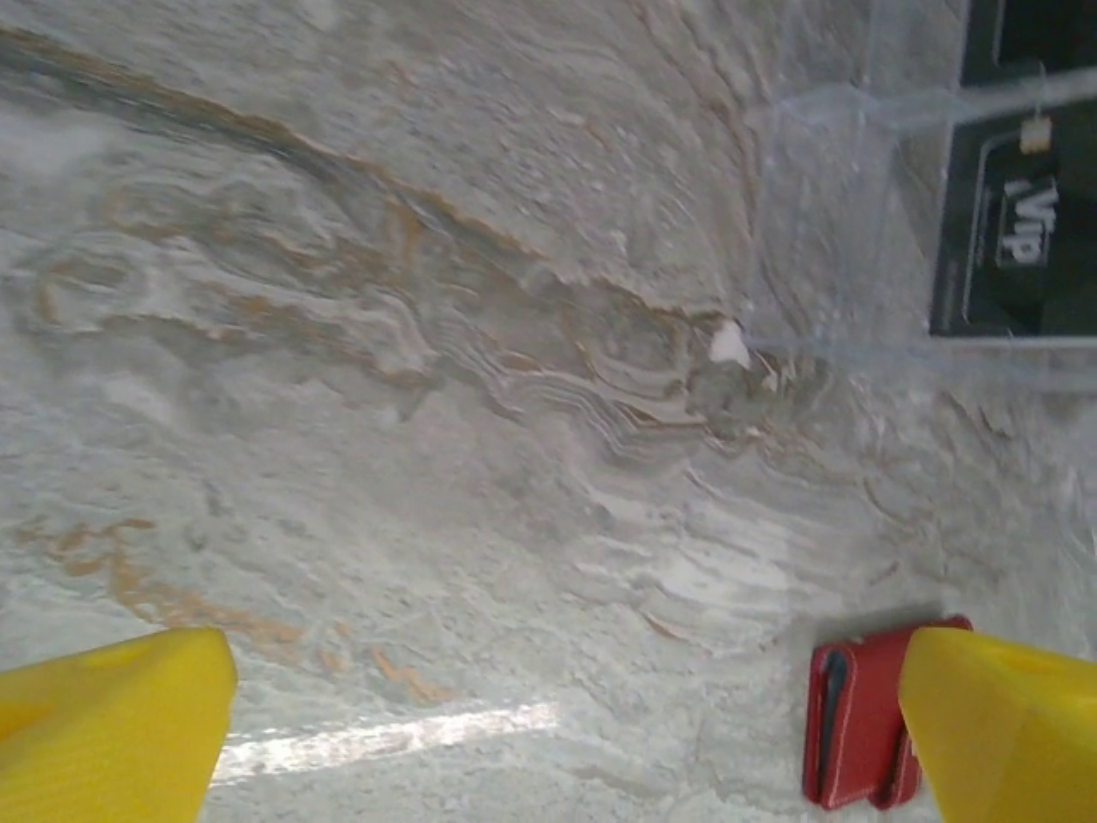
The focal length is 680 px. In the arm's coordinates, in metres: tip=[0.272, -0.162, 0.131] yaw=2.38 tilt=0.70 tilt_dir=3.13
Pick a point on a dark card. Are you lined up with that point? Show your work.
Dark card: at (1046, 294)
Where the gripper would land if lowered straight down: (351, 538)
Gap right in the image: about 0.215 m
Gap up in the image: about 0.076 m
Image right, in the arm's axes = (cos(yaw), sin(yaw)) = (cos(2.38), sin(2.38)) = (-0.724, 0.690)
Image up, in the arm's axes = (-sin(yaw), cos(yaw)) = (-0.690, -0.724)
Move = gap right * image right + gap up * image up = 0.215 * (-0.724, 0.690) + 0.076 * (-0.690, -0.724) = (-0.208, 0.093) m
Goal = tip + move = (0.272, -0.162) + (-0.208, 0.093) = (0.064, -0.069) m
Distance to move = sqrt((-0.208)^2 + 0.093^2) = 0.228 m
Lined up (within 0.02 m)? 0.228 >= 0.02, so no
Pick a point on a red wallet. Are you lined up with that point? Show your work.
Red wallet: at (857, 727)
Where the gripper would land if lowered straight down: (351, 538)
Gap right in the image: about 0.214 m
Gap up in the image: about -0.103 m
Image right, in the arm's axes = (cos(yaw), sin(yaw)) = (cos(2.38), sin(2.38)) = (-0.724, 0.690)
Image up, in the arm's axes = (-sin(yaw), cos(yaw)) = (-0.690, -0.724)
Move = gap right * image right + gap up * image up = 0.214 * (-0.724, 0.690) + (-0.103) * (-0.690, -0.724) = (-0.084, 0.222) m
Goal = tip + move = (0.272, -0.162) + (-0.084, 0.222) = (0.188, 0.060) m
Distance to move = sqrt((-0.084)^2 + 0.222^2) = 0.237 m
Lined up (within 0.02 m)? 0.237 >= 0.02, so no
